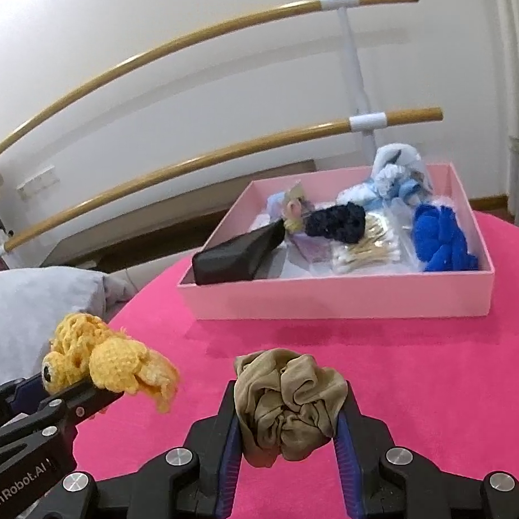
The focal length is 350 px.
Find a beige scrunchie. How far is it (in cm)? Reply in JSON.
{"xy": [288, 402], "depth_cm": 10.2}
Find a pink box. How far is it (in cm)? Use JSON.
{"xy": [422, 293], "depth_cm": 25.3}
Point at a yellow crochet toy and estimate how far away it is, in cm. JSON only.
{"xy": [86, 346], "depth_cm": 15.0}
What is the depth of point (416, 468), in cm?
6.9
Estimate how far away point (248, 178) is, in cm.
142.8
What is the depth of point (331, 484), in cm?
19.2
